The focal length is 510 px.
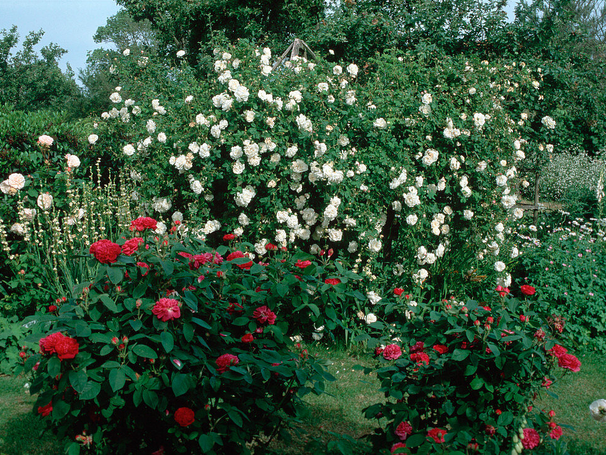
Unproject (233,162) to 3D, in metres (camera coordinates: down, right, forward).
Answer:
(-0.53, -0.57, 4.20)

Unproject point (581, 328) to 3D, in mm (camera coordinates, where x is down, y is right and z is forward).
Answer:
(900, 2494, 4611)

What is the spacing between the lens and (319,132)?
426 cm

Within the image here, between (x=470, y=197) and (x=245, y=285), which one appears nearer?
(x=245, y=285)

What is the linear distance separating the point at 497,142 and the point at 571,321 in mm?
1858

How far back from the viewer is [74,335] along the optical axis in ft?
6.04

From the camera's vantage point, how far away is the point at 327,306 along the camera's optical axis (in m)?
2.42

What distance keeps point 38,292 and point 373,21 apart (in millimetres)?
7401

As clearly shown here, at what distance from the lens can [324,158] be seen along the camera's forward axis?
4.19 metres

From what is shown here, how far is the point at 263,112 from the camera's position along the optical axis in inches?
167

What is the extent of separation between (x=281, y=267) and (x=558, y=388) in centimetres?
258

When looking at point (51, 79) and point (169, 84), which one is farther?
point (51, 79)

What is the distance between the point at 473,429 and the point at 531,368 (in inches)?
13.6

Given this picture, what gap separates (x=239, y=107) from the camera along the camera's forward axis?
14.0ft

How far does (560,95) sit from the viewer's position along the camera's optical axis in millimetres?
7178

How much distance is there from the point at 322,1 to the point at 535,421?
506 inches

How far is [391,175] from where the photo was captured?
4.41m

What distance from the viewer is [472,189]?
5.05 meters

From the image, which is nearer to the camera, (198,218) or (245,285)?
(245,285)

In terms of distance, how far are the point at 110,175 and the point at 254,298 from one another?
3.51 m

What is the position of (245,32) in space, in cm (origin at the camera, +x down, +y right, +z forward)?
(-483, -142, 1263)

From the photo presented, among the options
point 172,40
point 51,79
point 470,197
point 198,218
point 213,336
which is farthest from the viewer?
point 51,79

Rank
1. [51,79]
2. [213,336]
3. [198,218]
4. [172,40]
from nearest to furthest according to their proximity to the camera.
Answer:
[213,336]
[198,218]
[172,40]
[51,79]
